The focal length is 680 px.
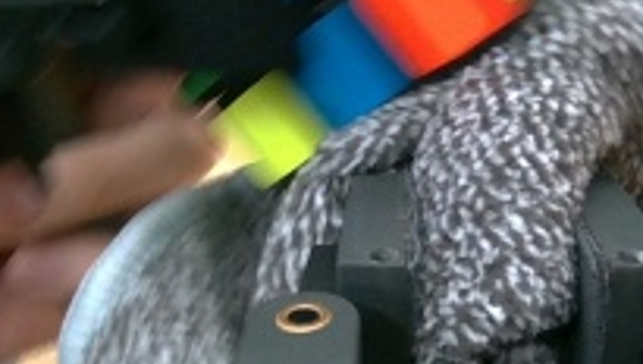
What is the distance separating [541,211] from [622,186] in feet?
0.07

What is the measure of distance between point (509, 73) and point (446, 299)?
0.03 meters

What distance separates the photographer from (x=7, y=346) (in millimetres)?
200

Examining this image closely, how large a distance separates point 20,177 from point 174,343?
9.3 centimetres

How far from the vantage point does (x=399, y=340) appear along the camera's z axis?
2.86 inches

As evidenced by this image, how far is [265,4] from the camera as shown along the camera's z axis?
0.09m

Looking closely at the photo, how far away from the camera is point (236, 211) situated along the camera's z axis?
0.324 ft

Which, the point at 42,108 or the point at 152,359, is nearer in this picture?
the point at 152,359

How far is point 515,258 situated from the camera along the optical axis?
7.4 centimetres

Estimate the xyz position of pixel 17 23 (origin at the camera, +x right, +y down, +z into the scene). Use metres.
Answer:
(-0.041, -0.022, 0.100)

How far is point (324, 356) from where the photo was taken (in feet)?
0.21

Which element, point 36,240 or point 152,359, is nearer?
point 152,359

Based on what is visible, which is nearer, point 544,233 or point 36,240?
point 544,233

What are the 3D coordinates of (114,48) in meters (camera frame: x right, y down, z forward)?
(-0.027, -0.018, 0.096)

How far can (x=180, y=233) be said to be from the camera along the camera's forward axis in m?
0.10

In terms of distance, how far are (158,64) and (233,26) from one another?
0.041 feet

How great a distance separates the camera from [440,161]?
0.268ft

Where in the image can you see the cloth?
(544, 183)
